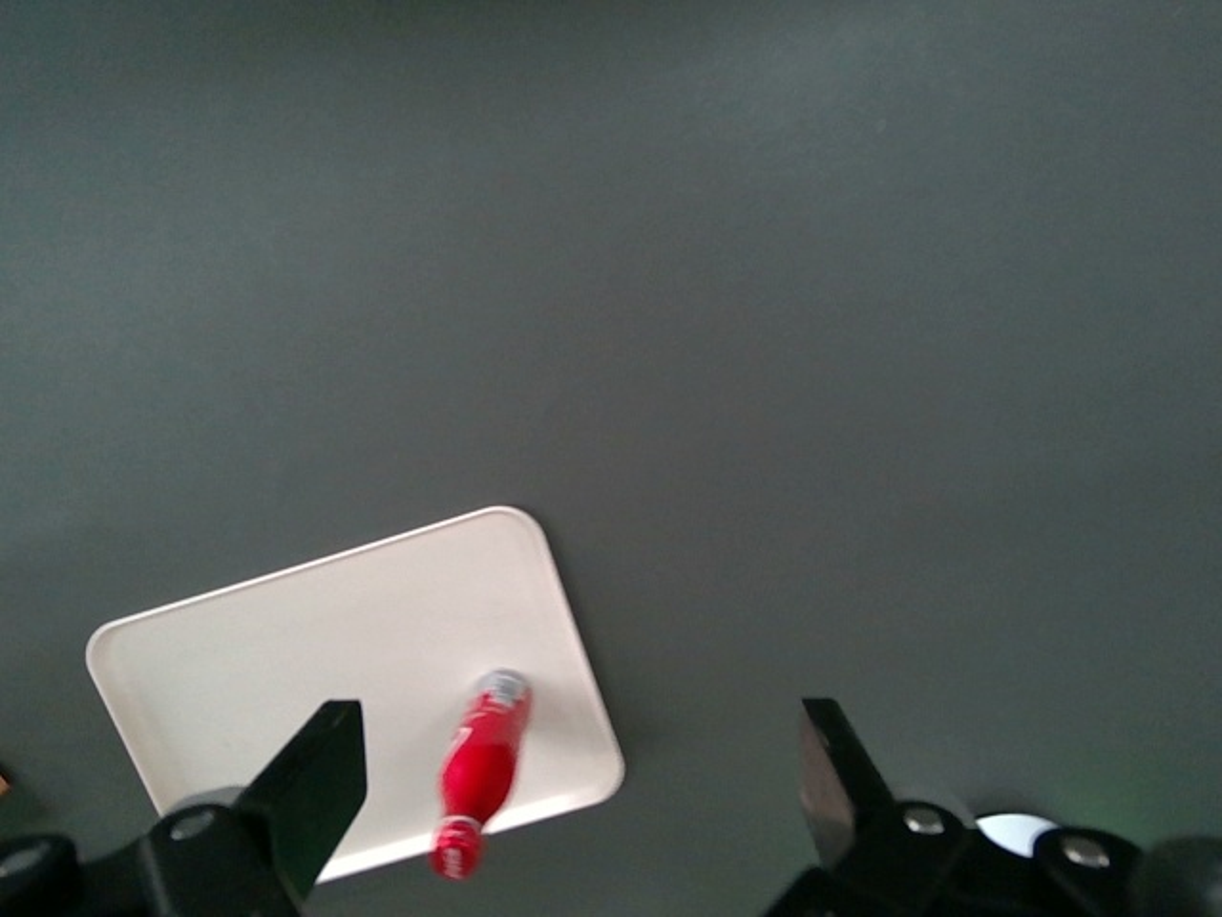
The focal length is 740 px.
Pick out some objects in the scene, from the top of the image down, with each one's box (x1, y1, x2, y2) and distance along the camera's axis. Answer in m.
- white tray: [86, 506, 624, 881], 0.575 m
- red bottle: [430, 671, 531, 879], 0.439 m

